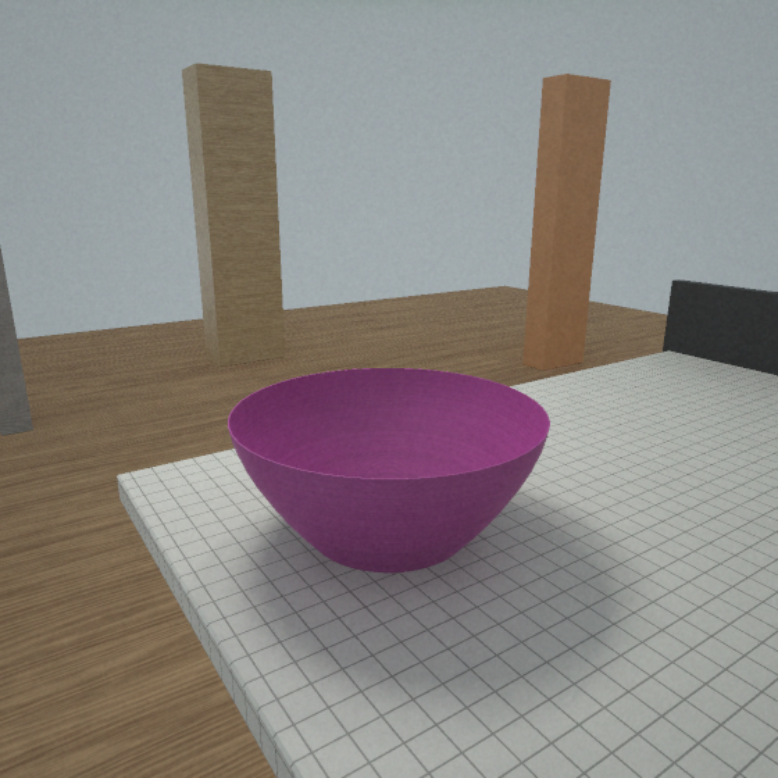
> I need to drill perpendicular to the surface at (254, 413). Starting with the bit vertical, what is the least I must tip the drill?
About 73°.
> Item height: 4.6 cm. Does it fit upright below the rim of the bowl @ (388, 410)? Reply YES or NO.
YES.
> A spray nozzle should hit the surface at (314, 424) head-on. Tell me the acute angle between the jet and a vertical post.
About 62°.
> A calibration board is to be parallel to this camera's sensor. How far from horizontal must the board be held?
About 72°.
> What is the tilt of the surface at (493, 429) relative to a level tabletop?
About 64°.
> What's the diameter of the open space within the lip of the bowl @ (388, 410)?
About 24.8 cm.
